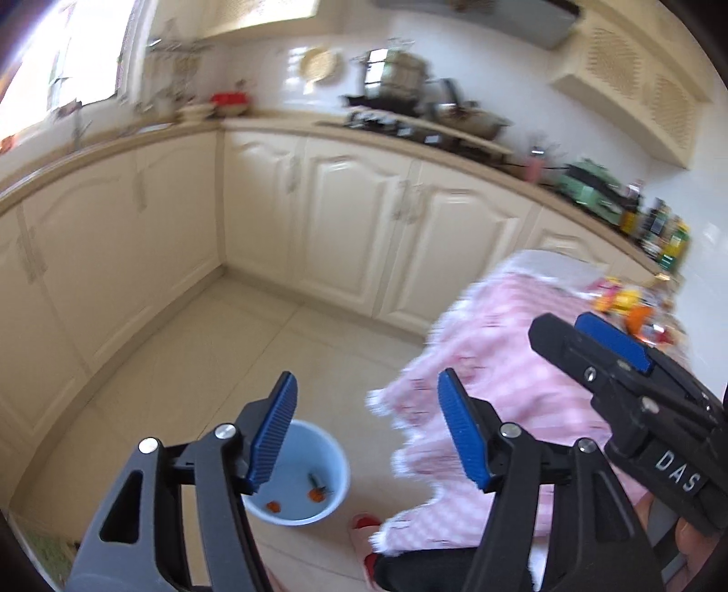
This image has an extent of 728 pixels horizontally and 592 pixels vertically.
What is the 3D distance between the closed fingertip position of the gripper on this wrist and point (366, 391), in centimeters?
88.5

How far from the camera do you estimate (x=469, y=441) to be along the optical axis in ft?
0.261

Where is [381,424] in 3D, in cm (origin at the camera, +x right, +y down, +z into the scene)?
(4.8, 39.8, 87.6)

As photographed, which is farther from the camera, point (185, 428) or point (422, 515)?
point (185, 428)

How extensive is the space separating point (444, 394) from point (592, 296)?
395mm

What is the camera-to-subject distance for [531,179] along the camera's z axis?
98.7 cm

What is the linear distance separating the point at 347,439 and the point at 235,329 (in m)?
0.634

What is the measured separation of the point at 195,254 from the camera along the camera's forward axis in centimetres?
105.0

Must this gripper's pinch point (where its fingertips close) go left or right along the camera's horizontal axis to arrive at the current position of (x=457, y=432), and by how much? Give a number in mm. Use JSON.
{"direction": "right", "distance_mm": 33}

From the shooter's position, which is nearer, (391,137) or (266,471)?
(266,471)

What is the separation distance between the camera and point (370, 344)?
1.162m

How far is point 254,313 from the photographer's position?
1.161 m

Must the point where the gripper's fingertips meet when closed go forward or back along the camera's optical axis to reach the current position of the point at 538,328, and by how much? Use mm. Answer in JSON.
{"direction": "back", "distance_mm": 25}

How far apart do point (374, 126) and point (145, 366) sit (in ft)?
4.172

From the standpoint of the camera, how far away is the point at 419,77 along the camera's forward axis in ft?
2.674

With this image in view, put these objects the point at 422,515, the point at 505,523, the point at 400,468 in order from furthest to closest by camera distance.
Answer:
the point at 400,468
the point at 422,515
the point at 505,523

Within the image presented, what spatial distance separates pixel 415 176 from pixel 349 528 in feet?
3.419

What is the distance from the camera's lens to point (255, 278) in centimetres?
127.6

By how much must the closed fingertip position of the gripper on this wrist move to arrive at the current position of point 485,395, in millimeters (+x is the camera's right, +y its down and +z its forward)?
(128, 62, 140)

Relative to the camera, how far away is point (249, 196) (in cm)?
101.2

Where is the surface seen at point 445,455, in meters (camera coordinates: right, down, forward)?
(0.105, 0.199, 0.324)

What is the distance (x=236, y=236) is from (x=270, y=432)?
1.252 m

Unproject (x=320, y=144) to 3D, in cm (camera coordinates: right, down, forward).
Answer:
(-15.4, -53.6, 81.9)

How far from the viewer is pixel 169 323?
994 millimetres

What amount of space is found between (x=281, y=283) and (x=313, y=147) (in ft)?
2.005

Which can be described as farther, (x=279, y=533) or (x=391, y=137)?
(x=391, y=137)

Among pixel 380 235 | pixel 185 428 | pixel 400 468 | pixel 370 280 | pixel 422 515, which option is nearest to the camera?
pixel 422 515
